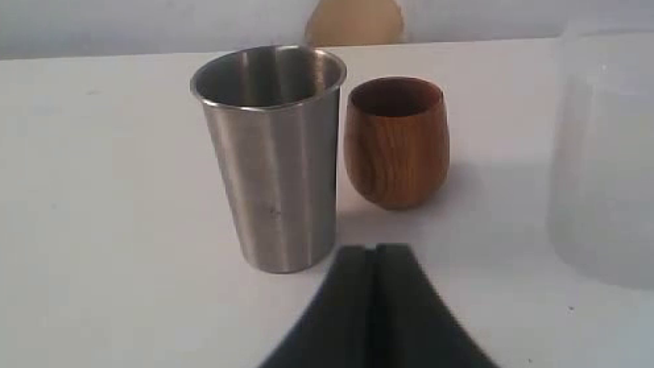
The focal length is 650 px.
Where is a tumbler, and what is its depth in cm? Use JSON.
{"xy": [273, 158], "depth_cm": 35.1}
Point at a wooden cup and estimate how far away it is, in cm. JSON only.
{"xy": [396, 140], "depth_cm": 42.9}
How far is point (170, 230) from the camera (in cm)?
45.0
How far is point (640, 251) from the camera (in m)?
0.37
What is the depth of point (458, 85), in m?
0.65
